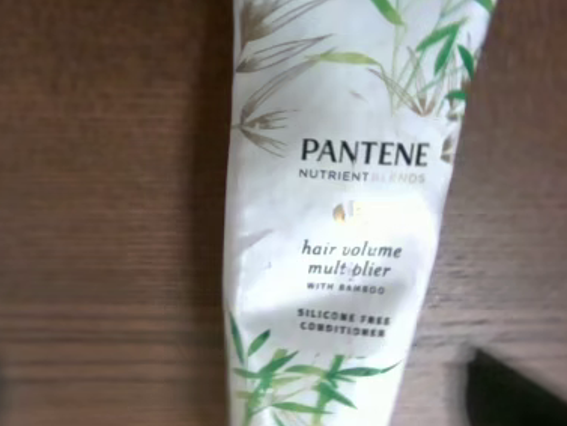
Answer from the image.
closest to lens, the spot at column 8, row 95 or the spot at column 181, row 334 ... The spot at column 8, row 95
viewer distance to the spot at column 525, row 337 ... 0.21 meters
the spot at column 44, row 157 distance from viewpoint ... 0.14 meters
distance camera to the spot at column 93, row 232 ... 0.16 meters
